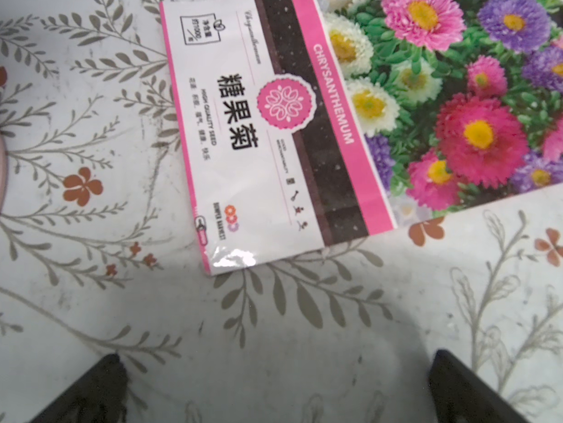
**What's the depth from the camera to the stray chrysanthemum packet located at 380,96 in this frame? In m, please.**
Depth: 0.116 m.

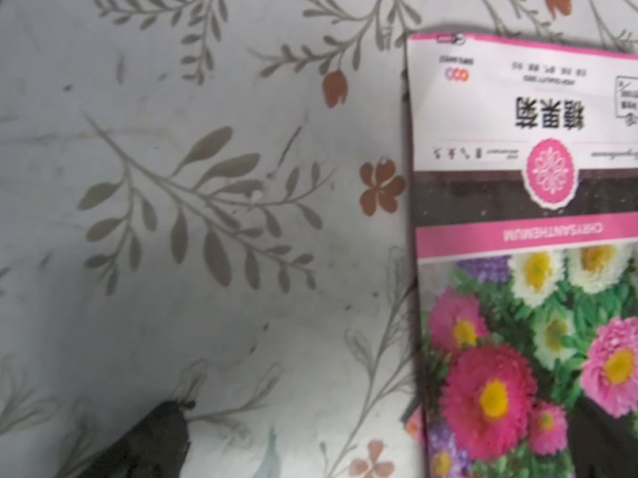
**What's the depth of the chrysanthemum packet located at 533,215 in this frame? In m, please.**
Depth: 0.129 m.

